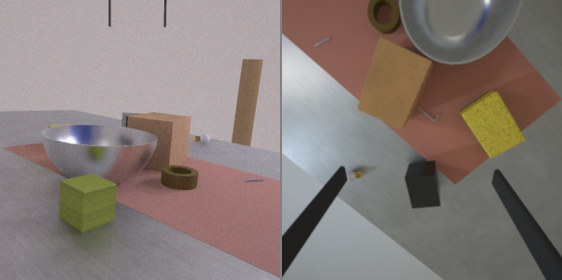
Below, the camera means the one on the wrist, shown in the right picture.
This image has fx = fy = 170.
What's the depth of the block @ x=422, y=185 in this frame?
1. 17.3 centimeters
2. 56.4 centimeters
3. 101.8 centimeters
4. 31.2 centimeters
4. 31.2 centimeters
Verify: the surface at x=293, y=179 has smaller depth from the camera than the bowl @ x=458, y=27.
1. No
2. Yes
1. No
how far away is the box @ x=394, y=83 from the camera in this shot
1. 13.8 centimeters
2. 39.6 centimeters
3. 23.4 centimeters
3. 23.4 centimeters
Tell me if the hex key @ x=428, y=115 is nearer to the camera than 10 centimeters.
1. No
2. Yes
1. No
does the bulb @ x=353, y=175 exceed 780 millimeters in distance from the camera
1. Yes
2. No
2. No
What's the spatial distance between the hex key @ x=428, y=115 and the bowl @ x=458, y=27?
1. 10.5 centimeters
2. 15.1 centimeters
2. 15.1 centimeters
